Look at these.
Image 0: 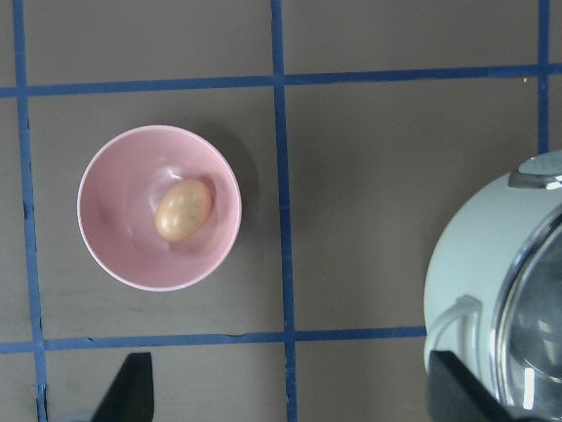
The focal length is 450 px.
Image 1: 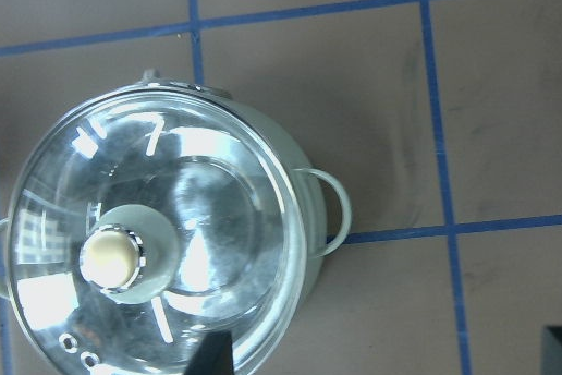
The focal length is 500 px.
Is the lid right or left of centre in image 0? right
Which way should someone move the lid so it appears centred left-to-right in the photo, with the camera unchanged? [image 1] right
